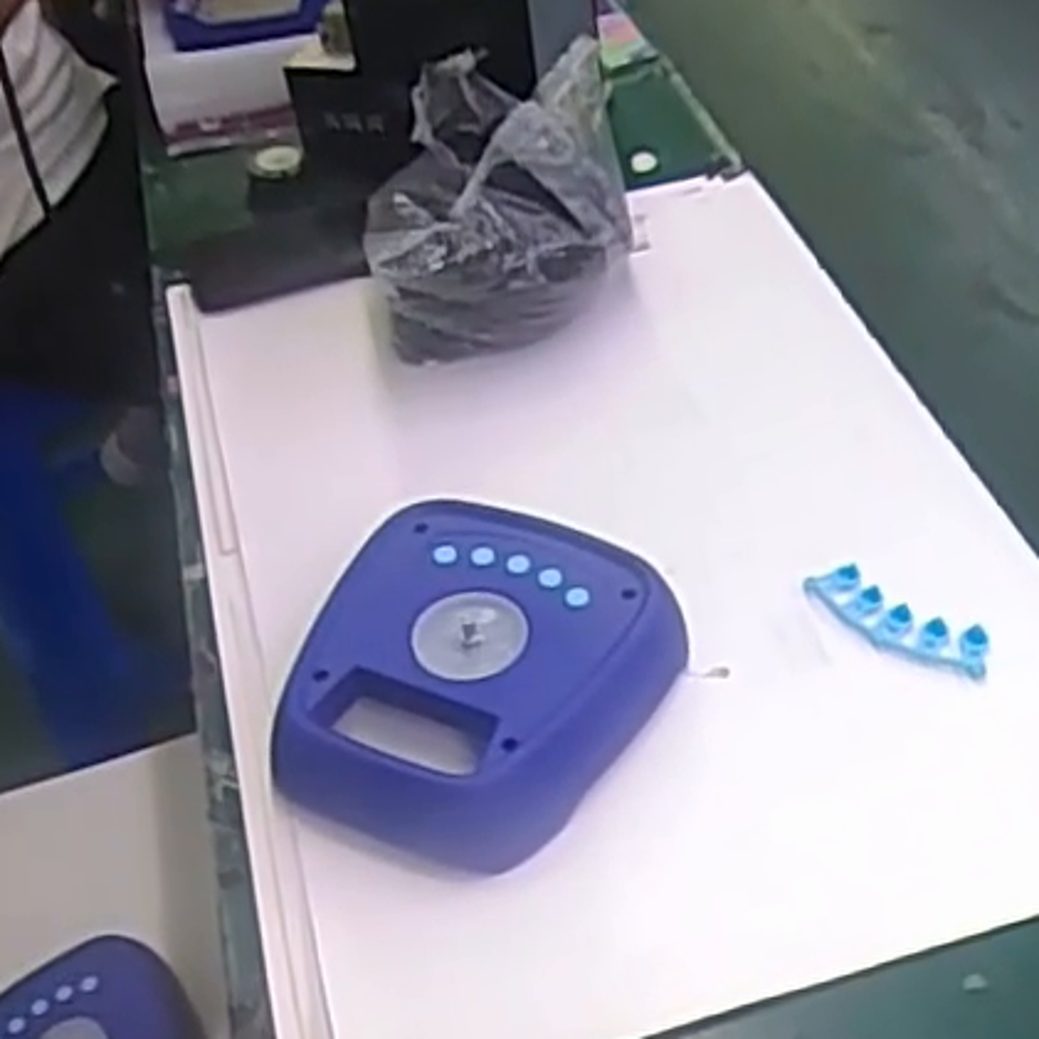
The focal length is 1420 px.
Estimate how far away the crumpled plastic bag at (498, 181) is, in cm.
84.6
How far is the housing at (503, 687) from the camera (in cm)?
64.7
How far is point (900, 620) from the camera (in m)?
0.670
